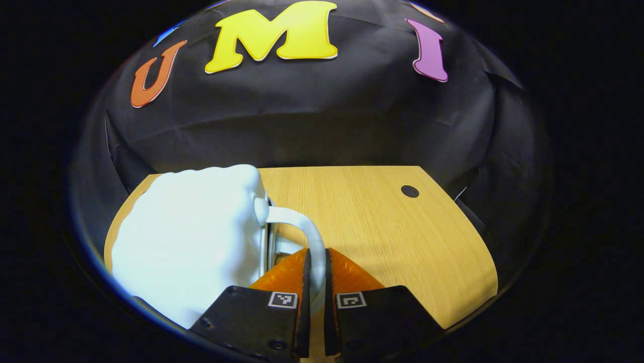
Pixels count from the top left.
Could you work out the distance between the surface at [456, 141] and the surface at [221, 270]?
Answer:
Around 76.3 centimeters.
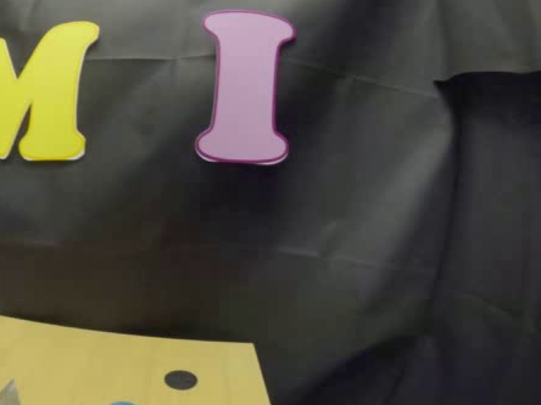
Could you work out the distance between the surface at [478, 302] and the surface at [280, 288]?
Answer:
Around 38.9 centimeters.
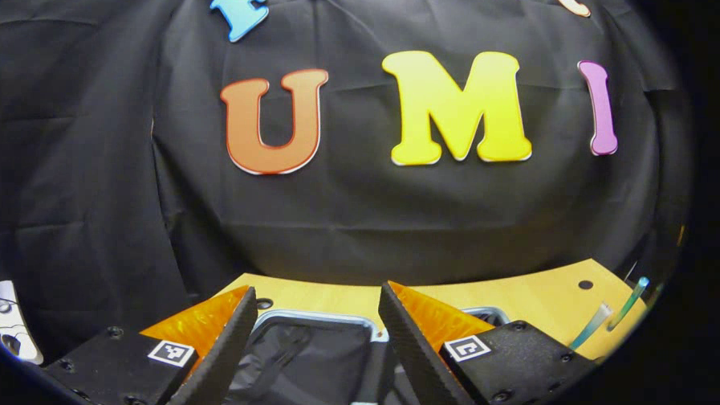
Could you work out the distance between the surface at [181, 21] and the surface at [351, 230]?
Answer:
Around 96.4 centimeters.
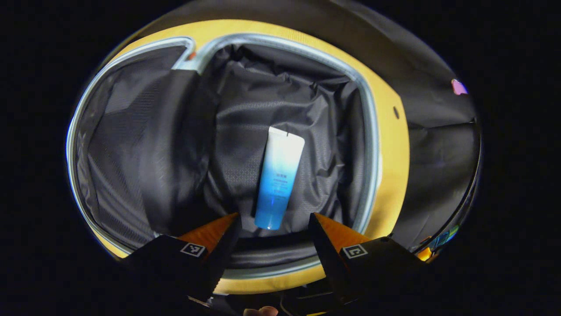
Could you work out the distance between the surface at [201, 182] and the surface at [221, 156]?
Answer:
Around 4.1 centimeters.
